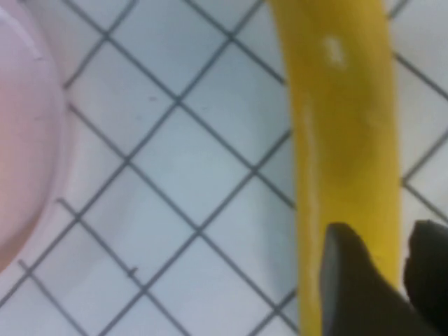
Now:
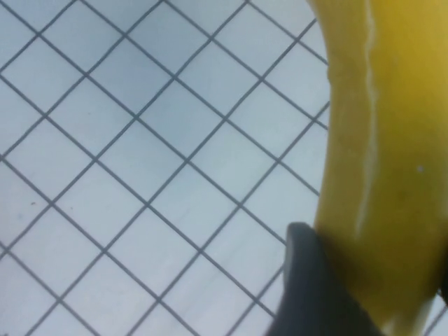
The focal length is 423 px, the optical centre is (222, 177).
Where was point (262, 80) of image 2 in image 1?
out of view
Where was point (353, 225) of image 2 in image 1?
moved
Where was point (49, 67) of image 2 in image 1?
out of view
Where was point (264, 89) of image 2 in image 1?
out of view
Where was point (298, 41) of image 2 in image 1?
out of view
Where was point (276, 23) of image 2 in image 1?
out of view
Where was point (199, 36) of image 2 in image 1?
out of view
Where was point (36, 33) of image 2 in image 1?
out of view
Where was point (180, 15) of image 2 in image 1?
out of view
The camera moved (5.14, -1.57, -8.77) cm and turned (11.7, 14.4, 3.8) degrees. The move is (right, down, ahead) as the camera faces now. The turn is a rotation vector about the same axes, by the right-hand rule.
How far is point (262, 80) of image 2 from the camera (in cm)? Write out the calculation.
Same point in image 1: out of view, so can't triangulate
Depth ≈ 32.6 cm
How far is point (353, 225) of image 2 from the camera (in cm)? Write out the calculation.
Same point in image 1: it moved, so can't triangulate
Depth ≈ 9.9 cm
